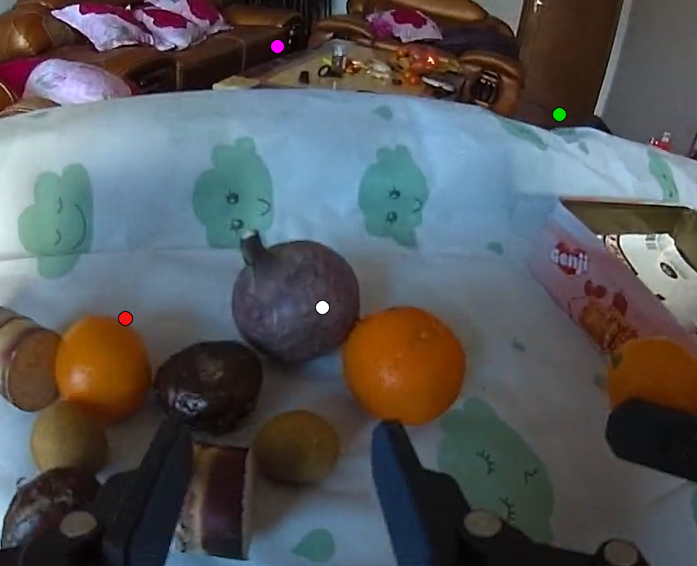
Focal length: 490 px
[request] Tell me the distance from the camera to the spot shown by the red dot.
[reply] 19.4 centimeters
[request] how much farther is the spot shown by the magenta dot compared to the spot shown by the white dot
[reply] 273.7 centimeters
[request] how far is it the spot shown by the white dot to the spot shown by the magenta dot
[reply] 318.6 centimeters
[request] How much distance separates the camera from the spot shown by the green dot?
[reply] 395.4 centimeters
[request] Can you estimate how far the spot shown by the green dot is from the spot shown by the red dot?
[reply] 456.5 centimeters
